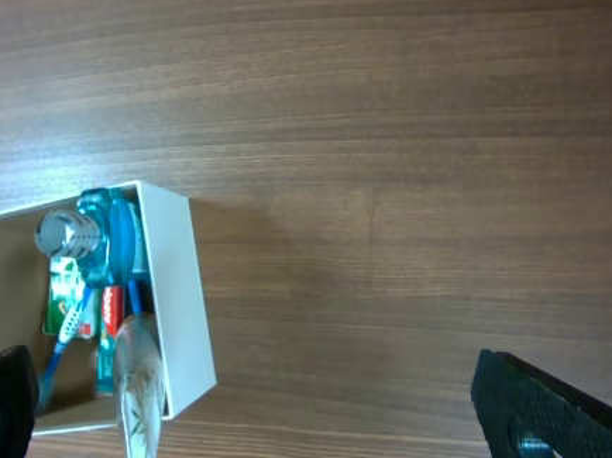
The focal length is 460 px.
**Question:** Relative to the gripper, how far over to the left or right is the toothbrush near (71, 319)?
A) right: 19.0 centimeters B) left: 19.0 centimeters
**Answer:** B

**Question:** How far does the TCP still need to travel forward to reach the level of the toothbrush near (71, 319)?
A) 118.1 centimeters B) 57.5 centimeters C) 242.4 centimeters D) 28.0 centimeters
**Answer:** D

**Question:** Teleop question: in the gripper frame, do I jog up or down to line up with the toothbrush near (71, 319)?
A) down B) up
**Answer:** A

